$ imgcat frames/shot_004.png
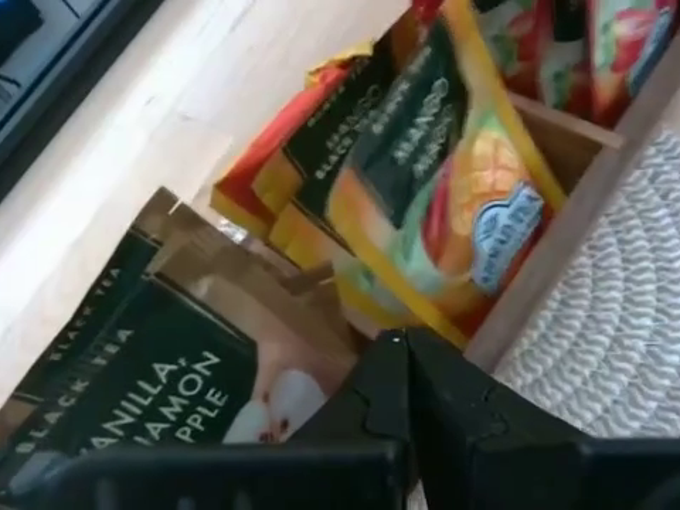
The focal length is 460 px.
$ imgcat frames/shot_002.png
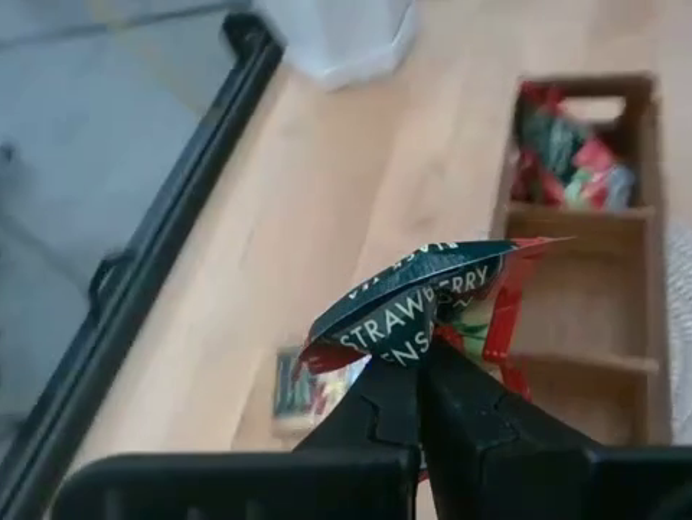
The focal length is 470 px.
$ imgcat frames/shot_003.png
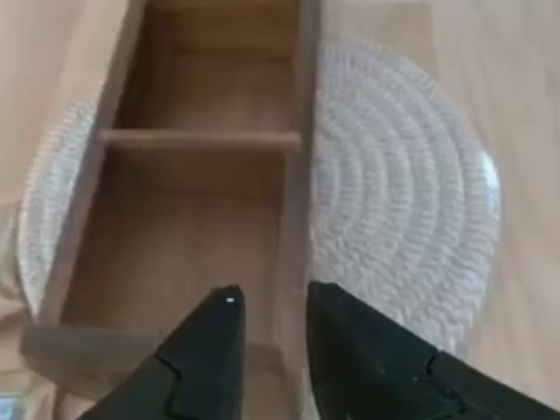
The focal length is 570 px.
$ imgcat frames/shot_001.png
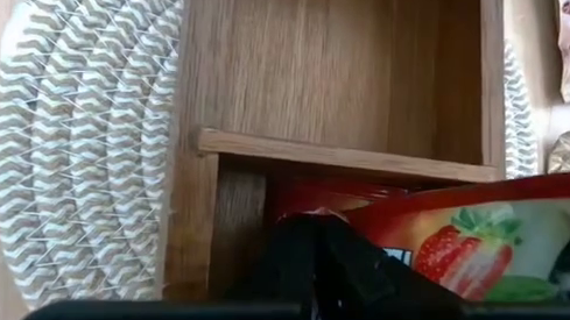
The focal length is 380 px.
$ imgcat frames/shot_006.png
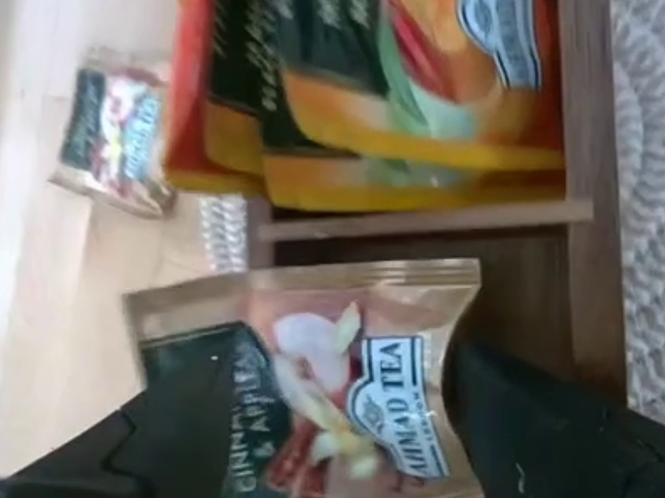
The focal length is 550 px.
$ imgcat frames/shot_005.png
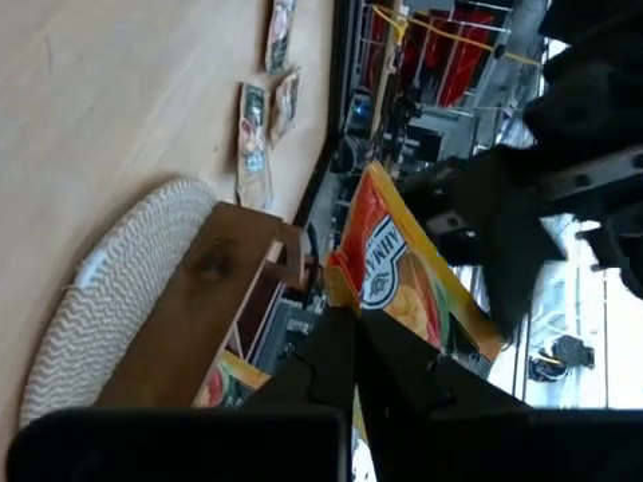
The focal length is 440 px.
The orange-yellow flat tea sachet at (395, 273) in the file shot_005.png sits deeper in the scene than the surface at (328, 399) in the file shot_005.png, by 61 mm.
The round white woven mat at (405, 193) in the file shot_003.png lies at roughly 237 mm from the camera.
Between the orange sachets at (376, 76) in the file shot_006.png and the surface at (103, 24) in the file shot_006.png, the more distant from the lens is the surface at (103, 24) in the file shot_006.png.
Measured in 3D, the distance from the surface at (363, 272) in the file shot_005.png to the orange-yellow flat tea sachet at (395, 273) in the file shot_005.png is 16 mm.
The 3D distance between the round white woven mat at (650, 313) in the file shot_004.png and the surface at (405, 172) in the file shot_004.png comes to 99 mm.
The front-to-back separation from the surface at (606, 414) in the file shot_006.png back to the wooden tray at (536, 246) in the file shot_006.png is 28 mm.
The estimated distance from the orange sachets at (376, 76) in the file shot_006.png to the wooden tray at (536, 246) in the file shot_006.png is 43 mm.
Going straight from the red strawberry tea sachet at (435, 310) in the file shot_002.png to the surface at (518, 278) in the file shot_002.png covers 24 mm.
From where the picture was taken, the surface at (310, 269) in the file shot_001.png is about 70 mm away.
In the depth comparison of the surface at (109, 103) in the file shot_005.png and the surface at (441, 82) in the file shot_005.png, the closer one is the surface at (109, 103) in the file shot_005.png.
